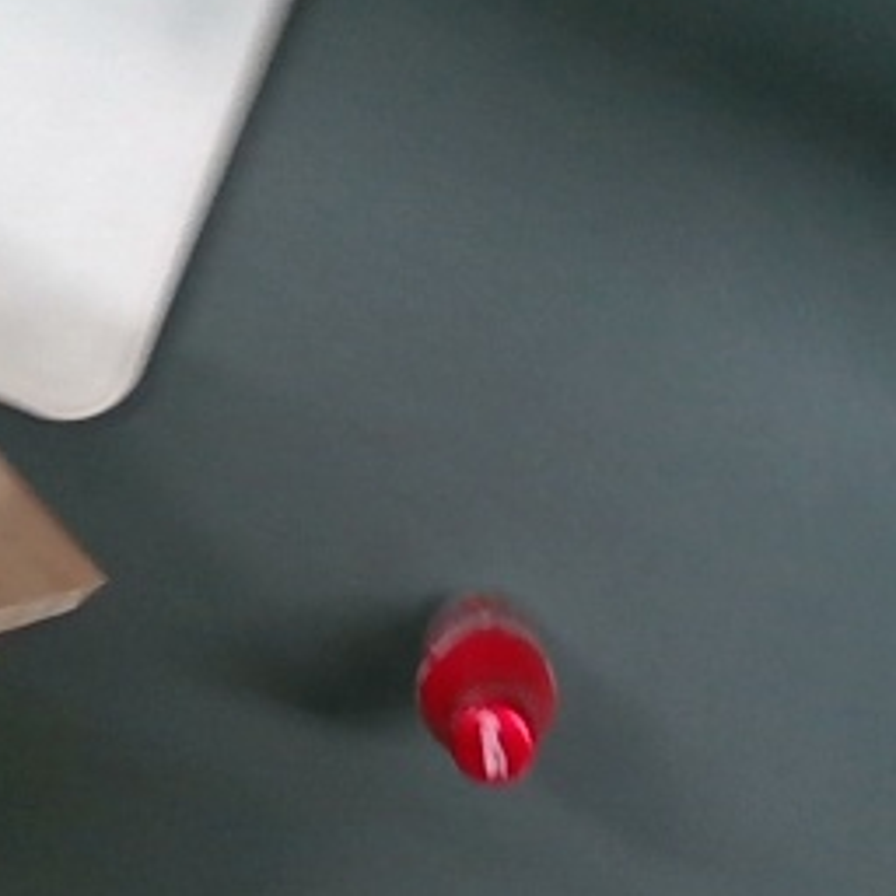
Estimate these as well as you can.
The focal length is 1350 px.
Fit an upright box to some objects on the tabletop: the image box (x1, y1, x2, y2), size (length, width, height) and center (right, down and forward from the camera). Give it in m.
- red bottle: [416, 595, 556, 784], [0.045, 0.039, 0.187], [0.013, 0.084, 0.523] m

